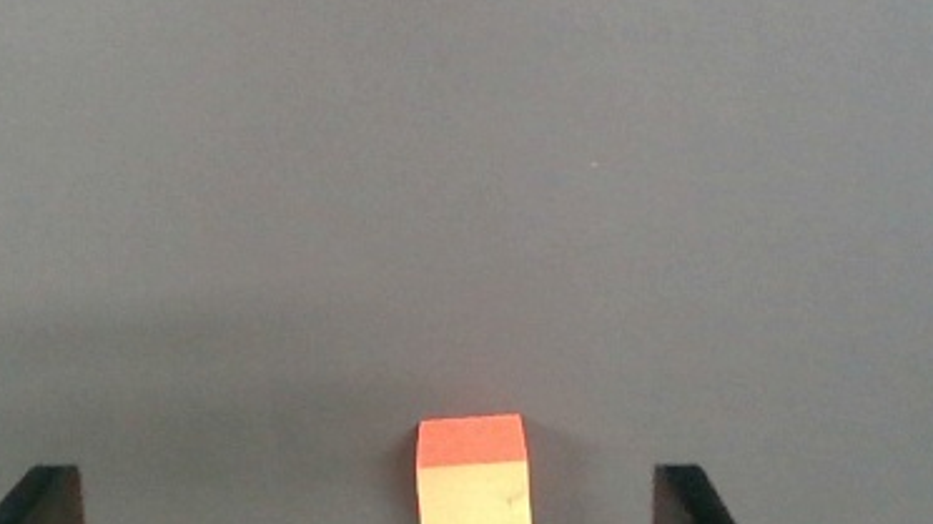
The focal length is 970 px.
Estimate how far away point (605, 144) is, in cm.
55.3
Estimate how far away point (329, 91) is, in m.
0.555
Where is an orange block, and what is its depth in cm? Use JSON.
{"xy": [475, 522], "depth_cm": 53.4}
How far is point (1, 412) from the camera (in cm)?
59.5
